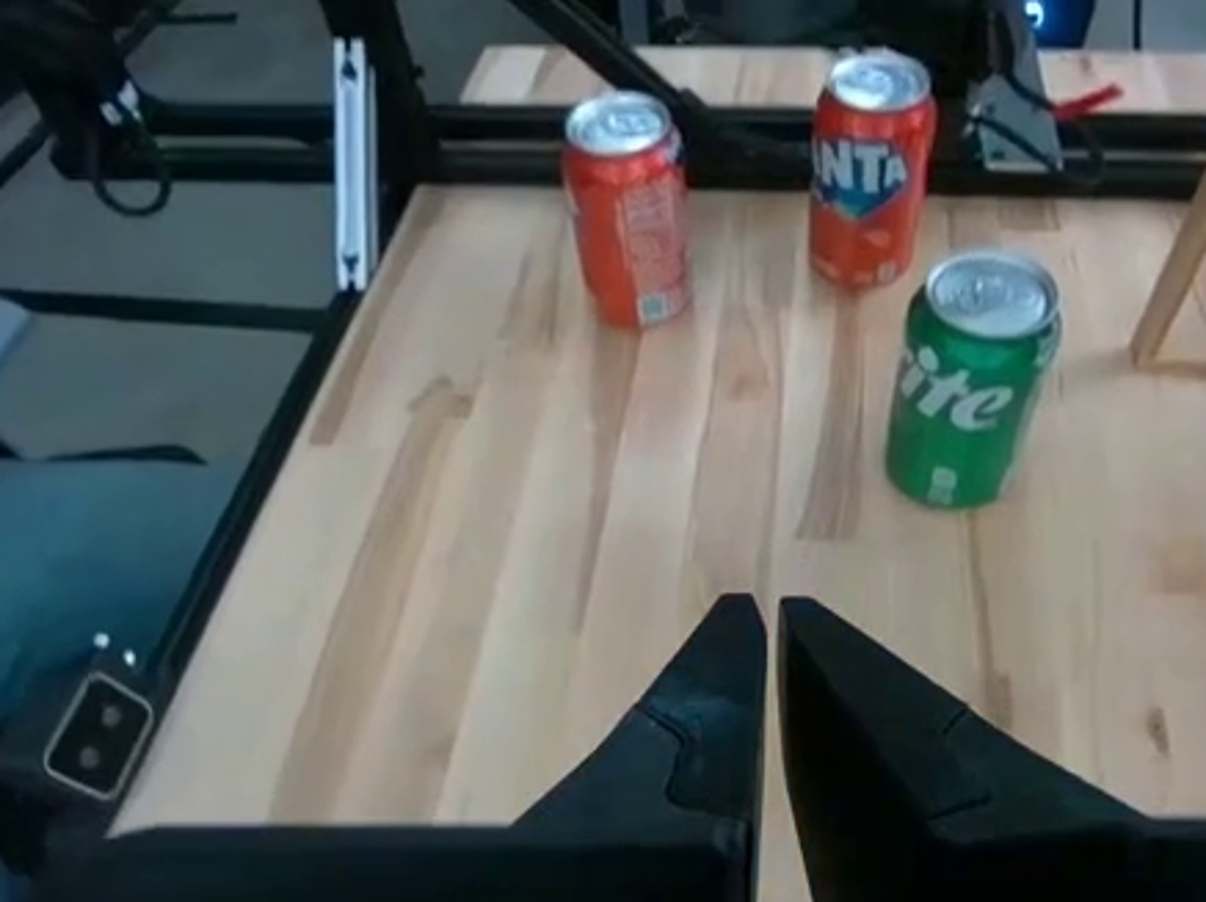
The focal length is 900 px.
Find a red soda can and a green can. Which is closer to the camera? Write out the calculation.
Red soda can: at (876, 106), depth ~ 45.9 cm
Green can: at (986, 307), depth ~ 36.7 cm
Depths: 36.7 < 45.9
Answer: green can
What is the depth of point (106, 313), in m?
1.93
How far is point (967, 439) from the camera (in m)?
0.40
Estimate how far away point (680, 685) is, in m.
0.08
